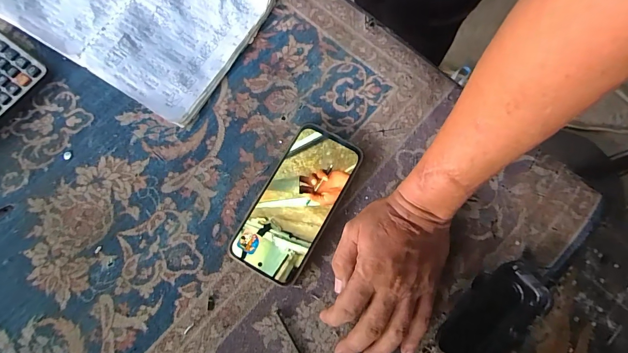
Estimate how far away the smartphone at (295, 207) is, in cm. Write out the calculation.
Edge pixels: (336, 134), (255, 272)
Actual size parallel to the image plane ≈ 16.6 cm
Apparent size = √((336 - 255)² + (272 - 134)²) = 160 px
Focal length ≈ 340 px
Depth = focal length × actual size / apparent size = 340 × 16.6 / 160 = 35.3 cm
